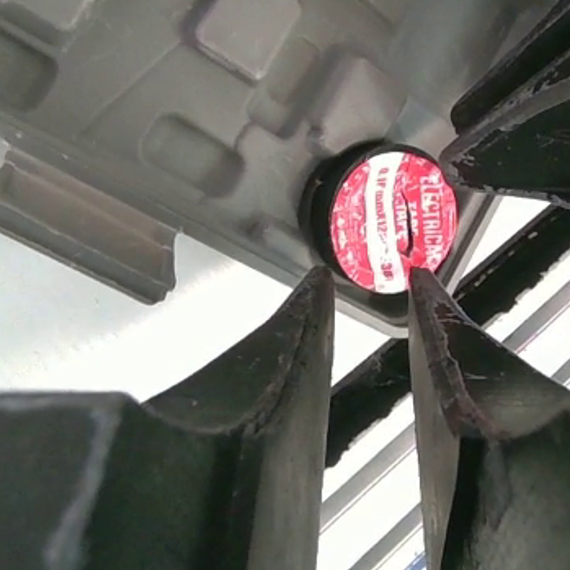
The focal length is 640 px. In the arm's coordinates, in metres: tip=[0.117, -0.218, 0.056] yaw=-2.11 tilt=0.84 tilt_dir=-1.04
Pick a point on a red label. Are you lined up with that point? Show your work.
Red label: pixel (394, 214)
Going straight down, the gripper lands at: (316, 255)
Offset right in the image ≈ 0.023 m
Offset up in the image ≈ 0.010 m
Image right, in the arm's axes = (cos(yaw), sin(yaw)) = (cos(-2.11), sin(-2.11)) = (-0.513, -0.858)
Image up, in the arm's axes = (-sin(yaw), cos(yaw)) = (0.858, -0.513)
Move = offset right × image right + offset up × image up = 0.023 × (-0.513, -0.858) + 0.010 × (0.858, -0.513) = (-0.003, -0.025) m
New position = tip + move = (0.117, -0.218) + (-0.003, -0.025) = (0.114, -0.243) m
Distance to move = √((-0.003)² + (-0.025)²) = 0.025 m
Lined up (within 0.02 m)? 0.025 ≥ 0.02, so no
